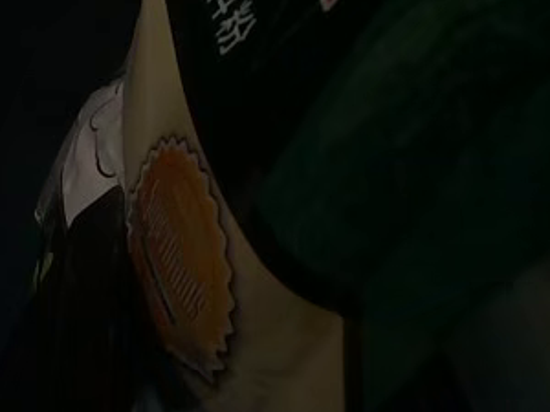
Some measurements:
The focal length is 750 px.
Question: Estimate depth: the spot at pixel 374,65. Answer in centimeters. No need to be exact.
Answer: About 6 centimetres.

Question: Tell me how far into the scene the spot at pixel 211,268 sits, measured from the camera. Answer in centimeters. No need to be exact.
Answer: About 7 centimetres.

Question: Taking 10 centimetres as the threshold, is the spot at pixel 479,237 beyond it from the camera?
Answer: No.

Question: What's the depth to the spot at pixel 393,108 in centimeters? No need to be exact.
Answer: About 6 centimetres.

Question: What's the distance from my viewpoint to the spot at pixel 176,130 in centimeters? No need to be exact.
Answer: About 7 centimetres.

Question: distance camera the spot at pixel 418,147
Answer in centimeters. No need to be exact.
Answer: About 6 centimetres.

